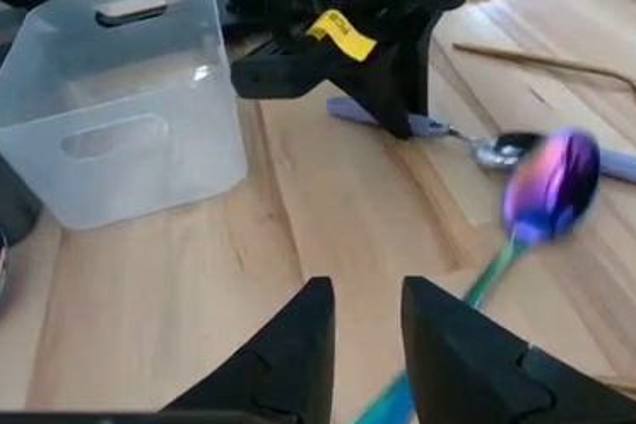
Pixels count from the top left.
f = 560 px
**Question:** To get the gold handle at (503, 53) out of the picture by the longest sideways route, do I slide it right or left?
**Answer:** left

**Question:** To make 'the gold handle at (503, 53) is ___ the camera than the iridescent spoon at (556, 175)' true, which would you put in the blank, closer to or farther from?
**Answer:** farther from

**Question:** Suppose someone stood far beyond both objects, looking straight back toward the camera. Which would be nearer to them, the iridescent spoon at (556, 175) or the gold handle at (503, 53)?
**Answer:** the gold handle

